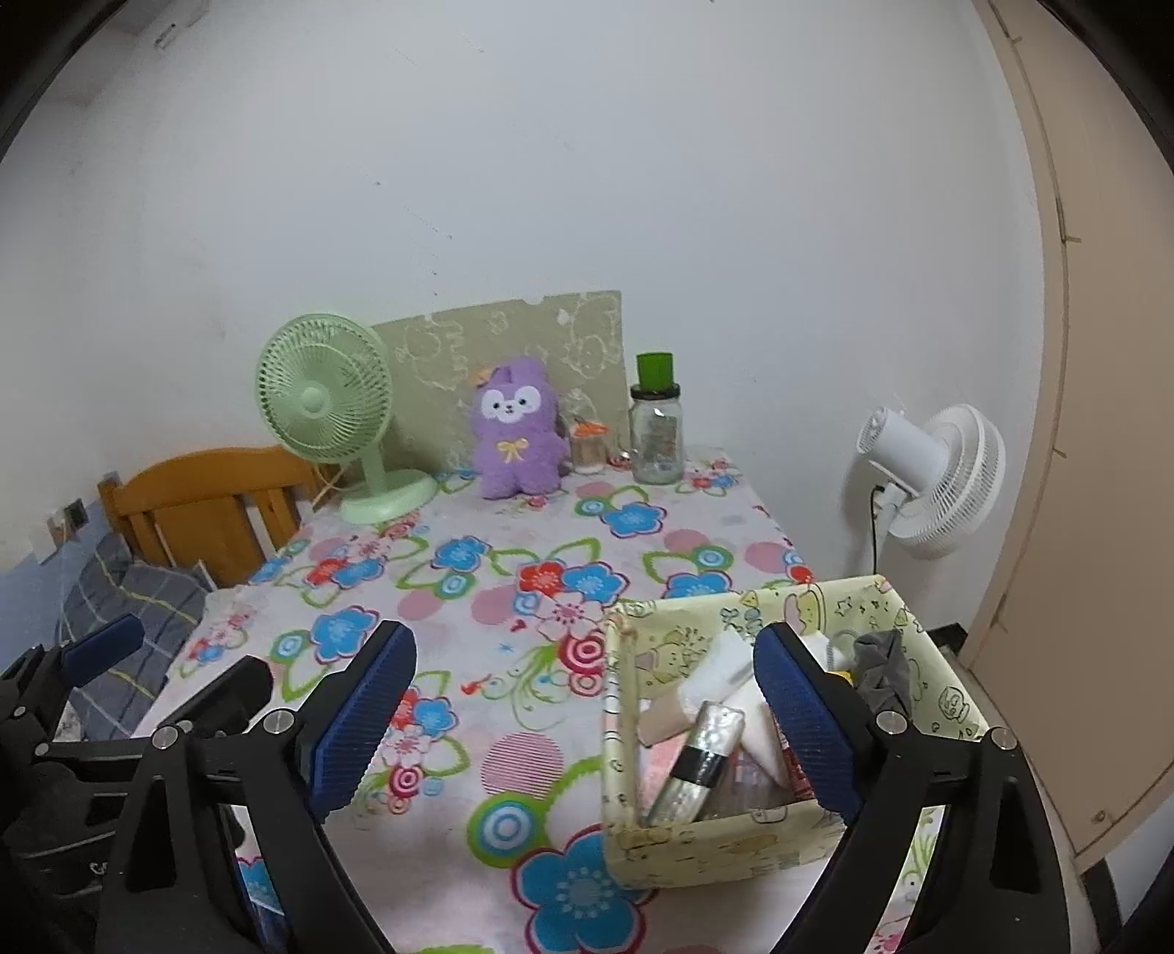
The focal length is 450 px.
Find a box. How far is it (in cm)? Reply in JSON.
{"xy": [658, 641], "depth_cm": 28.2}
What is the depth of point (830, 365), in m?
0.720
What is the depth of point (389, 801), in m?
0.245
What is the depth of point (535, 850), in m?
0.215
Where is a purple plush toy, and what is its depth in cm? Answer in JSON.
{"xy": [519, 452], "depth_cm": 65.2}
